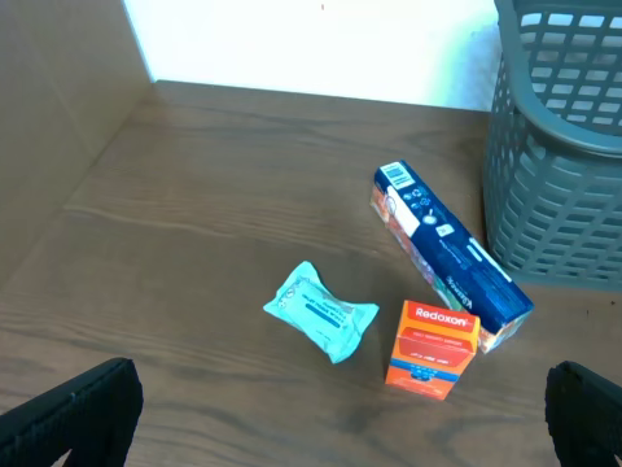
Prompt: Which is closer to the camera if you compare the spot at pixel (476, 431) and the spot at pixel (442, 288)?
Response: spot at pixel (476, 431)

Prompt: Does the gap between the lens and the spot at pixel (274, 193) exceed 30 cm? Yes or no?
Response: yes

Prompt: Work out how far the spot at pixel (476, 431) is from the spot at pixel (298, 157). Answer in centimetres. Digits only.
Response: 47.6

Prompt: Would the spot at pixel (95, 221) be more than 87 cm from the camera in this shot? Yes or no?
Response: no

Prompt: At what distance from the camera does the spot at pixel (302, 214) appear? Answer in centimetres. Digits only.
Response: 63.4

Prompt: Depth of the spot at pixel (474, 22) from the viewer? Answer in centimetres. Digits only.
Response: 63.3

